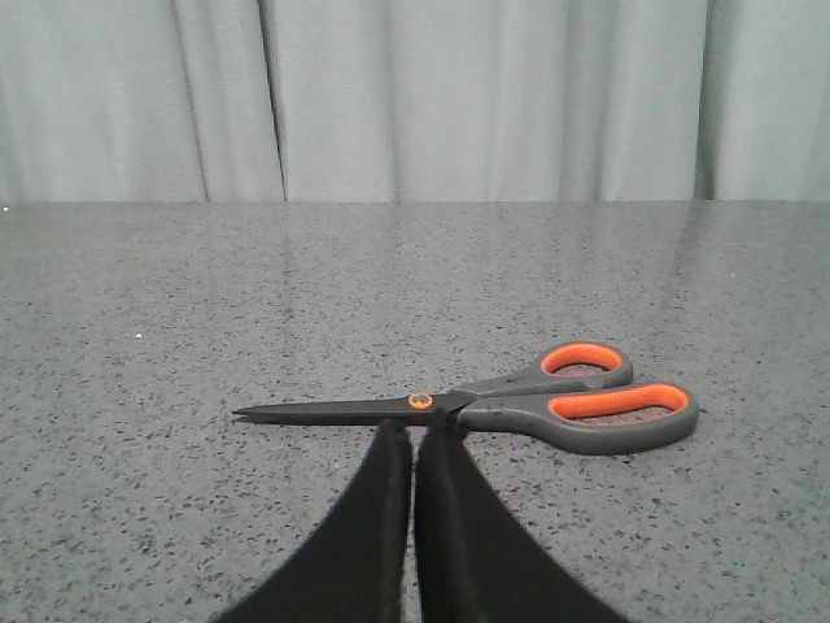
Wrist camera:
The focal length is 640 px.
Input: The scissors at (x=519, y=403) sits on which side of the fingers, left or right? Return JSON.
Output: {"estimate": "right"}
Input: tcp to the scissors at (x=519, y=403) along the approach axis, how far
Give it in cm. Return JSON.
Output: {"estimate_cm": 14.5}
